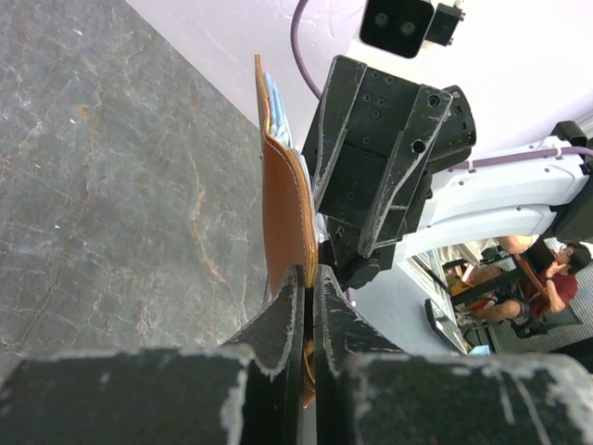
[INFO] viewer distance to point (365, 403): 3.1 centimetres
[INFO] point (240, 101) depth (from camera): 68.0 centimetres
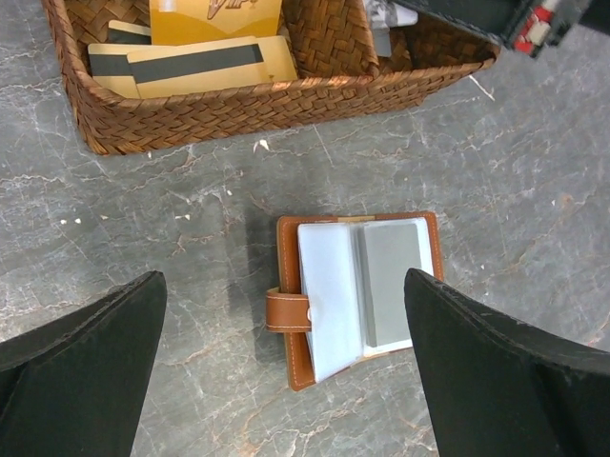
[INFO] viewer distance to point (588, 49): 47.1 centimetres
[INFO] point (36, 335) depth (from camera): 8.7 centimetres
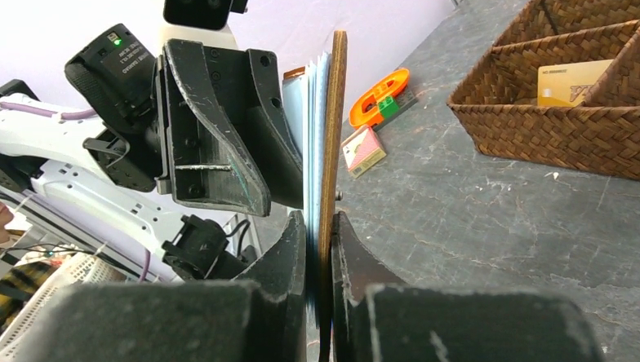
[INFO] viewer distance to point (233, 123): 23.0 centimetres
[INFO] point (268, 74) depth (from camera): 23.6 centimetres
